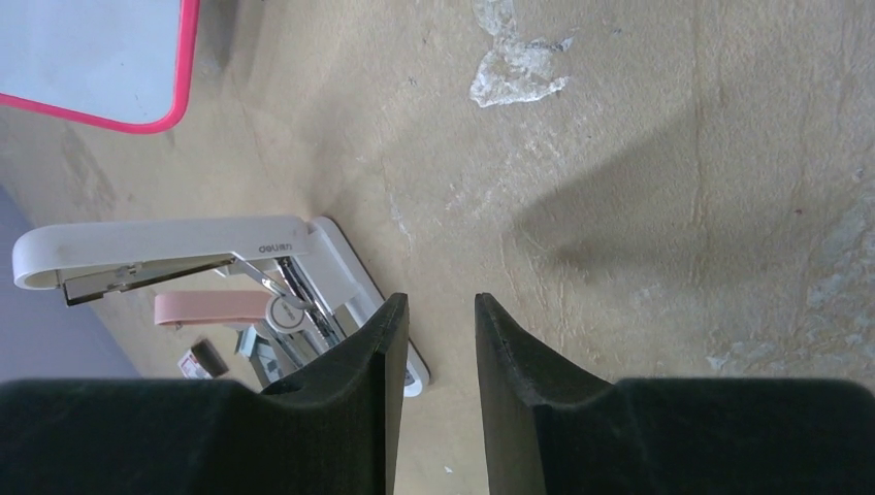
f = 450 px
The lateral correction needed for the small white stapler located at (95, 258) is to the left.
